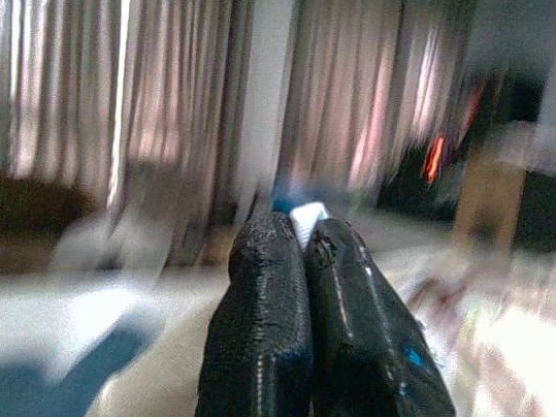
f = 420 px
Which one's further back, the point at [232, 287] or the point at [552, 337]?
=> The point at [552, 337].
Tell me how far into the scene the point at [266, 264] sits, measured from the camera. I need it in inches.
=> Roughly 2.8 inches.
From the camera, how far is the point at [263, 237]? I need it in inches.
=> Roughly 3.1 inches.
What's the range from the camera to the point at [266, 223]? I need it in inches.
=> Roughly 3.4 inches.
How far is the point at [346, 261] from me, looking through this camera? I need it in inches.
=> Roughly 2.9 inches.
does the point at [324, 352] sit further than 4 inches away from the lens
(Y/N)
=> N.
